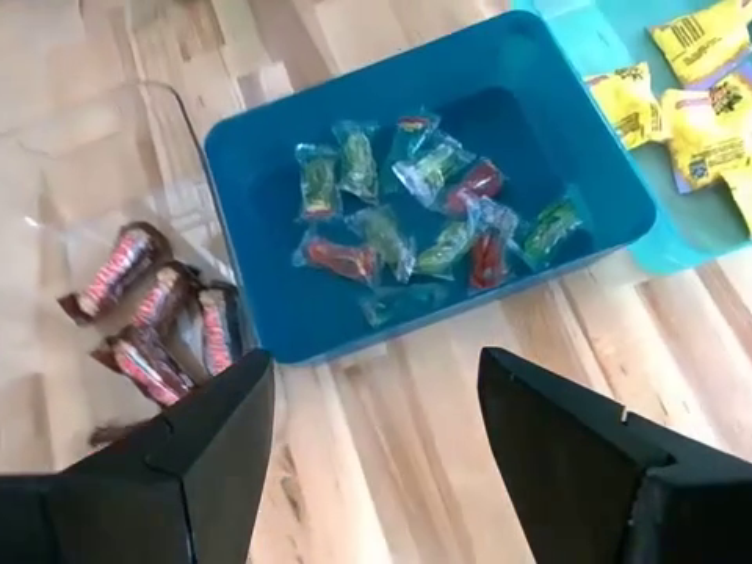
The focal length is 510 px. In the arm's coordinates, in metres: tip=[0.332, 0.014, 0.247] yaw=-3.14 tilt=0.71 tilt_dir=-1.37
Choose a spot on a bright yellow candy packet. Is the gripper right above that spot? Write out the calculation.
Bright yellow candy packet: at (704, 41)
Going straight down, the gripper lands at: (413, 430)
Gap right in the image ≈ 0.228 m
Gap up in the image ≈ 0.277 m
Image right, in the arm's axes = (cos(yaw), sin(yaw)) = (cos(-3.14), sin(-3.14)) = (-1.000, -0.002)
Image up, in the arm's axes = (-sin(yaw), cos(yaw)) = (0.002, -1.000)
Move = gap right × image right + gap up × image up = 0.228 × (-1.000, -0.002) + 0.277 × (0.002, -1.000) = (-0.227, -0.277) m
Goal = tip + move = (0.332, 0.014) + (-0.227, -0.277) = (0.105, -0.263) m
Distance to move = √((-0.227)² + (-0.277)²) = 0.358 m
Lined up (within 0.02 m)? 0.358 ≥ 0.02, so no
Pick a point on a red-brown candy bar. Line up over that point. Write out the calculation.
Red-brown candy bar: at (143, 249)
Going straight down, the gripper lands at: (413, 430)
Gap right in the image ≈ -0.201 m
Gap up in the image ≈ 0.132 m
Image right, in the arm's axes = (cos(yaw), sin(yaw)) = (cos(-3.14), sin(-3.14)) = (-1.000, -0.002)
Image up, in the arm's axes = (-sin(yaw), cos(yaw)) = (0.002, -1.000)
Move = gap right × image right + gap up × image up = -0.201 × (-1.000, -0.002) + 0.132 × (0.002, -1.000) = (0.201, -0.132) m
Goal = tip + move = (0.332, 0.014) + (0.201, -0.132) = (0.533, -0.118) m
Distance to move = √(0.201² + (-0.132)²) = 0.240 m
Lined up to begin with (within 0.02 m)? 0.240 ≥ 0.02, so no
